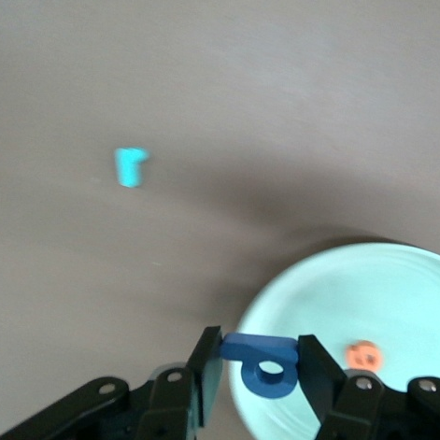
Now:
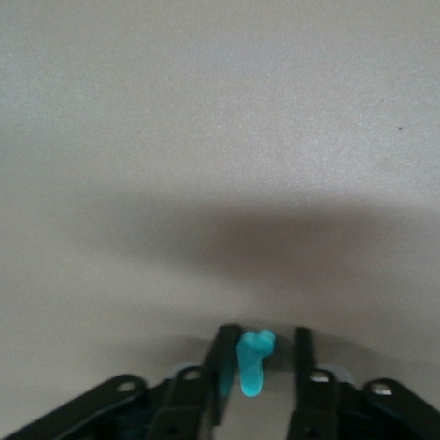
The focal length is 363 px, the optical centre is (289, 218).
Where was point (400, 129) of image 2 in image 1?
[230, 17]
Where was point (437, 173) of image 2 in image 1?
[252, 50]
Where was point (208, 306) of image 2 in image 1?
[104, 129]
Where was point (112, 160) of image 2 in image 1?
[36, 18]
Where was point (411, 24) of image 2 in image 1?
out of view
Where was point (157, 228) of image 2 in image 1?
[69, 71]
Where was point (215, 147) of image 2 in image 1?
[108, 17]
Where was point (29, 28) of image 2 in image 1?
out of view
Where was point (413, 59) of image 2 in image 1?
out of view
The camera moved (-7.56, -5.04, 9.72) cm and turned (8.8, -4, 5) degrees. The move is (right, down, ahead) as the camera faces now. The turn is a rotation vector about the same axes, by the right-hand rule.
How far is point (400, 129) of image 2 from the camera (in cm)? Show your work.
Same point in image 1: (230, 17)
Lens distortion: small
With the camera's turn undone = (230, 17) rotated by (-8.8, 4, -5) degrees = (245, 90)
Parallax in x = 245 − 400 = -155 px
Pixels from centre = 245 − 289 = -44 px
Depth = (focal length × move right − pixels from centre × move ahead) ÷ parallax = (363 × (-7.56) − (-44) × 9.72) ÷ (-155) = (-2744.28 − (-427.68)) ÷ (-155) = -2316.6 ÷ (-155) = 14.9 cm
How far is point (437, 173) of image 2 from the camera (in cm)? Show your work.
Same point in image 1: (252, 50)
Lens distortion: small
With the camera's turn undone = (252, 50) rotated by (-8.8, 4, -5) degrees = (268, 117)
Parallax in x = 268 − 437 = -169 px
Pixels from centre = 268 − 289 = -21 px
Depth = (focal length × move right − pixels from centre × move ahead) ÷ parallax = (363 × (-7.56) − (-21) × 9.72) ÷ (-169) = (-2744.28 − (-204.12)) ÷ (-169) = -2540.16 ÷ (-169) = 15.0 cm
